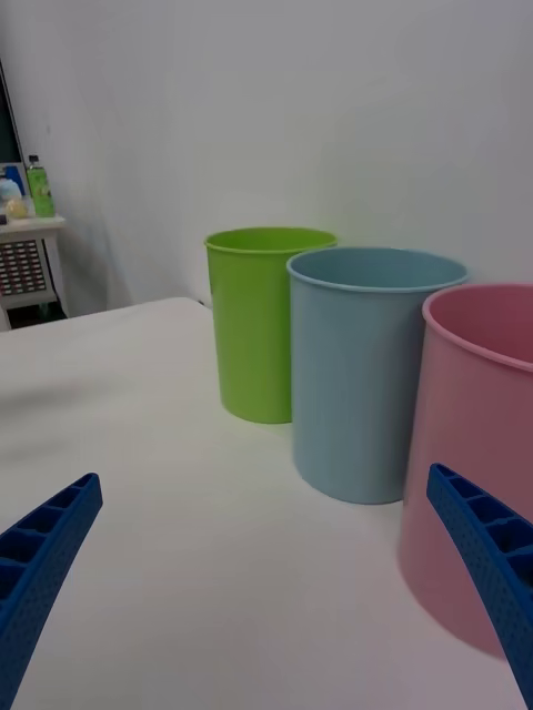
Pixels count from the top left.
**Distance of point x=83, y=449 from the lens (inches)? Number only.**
20.6

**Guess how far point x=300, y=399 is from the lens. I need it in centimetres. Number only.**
43.4

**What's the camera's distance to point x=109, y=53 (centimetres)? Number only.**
113.3

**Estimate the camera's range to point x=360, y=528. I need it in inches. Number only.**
16.0

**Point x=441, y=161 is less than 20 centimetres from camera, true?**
No.

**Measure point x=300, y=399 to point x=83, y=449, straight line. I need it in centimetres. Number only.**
27.5

